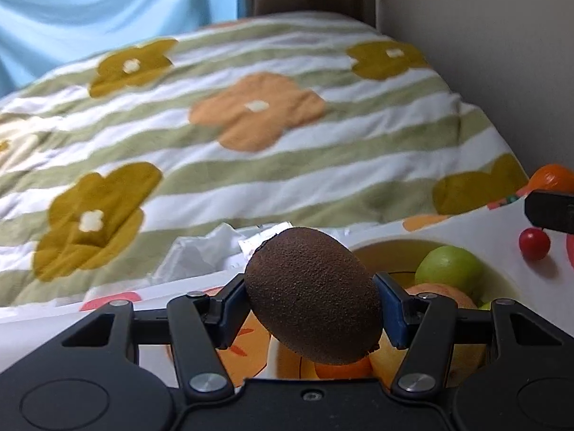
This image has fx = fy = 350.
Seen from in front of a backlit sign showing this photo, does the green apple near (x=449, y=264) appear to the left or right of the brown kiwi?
Right.

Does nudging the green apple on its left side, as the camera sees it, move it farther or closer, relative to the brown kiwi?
Farther.

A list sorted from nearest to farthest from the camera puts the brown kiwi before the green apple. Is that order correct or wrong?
Correct.

